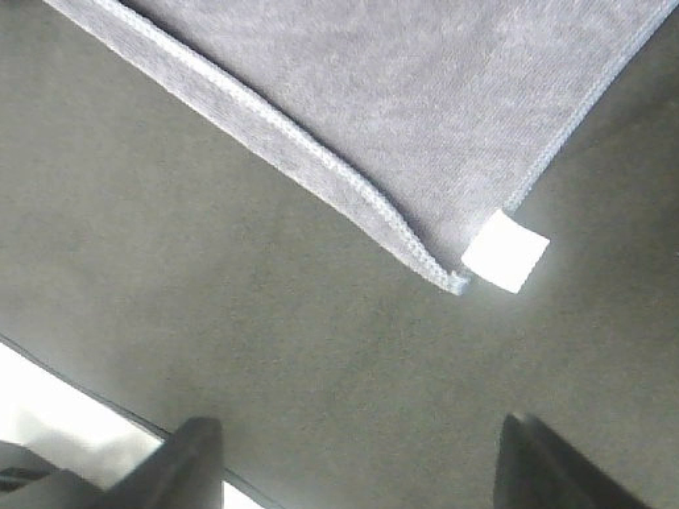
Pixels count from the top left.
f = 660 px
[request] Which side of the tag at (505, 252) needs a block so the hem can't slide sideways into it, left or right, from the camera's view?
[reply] left
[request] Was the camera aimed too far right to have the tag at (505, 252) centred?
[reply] no
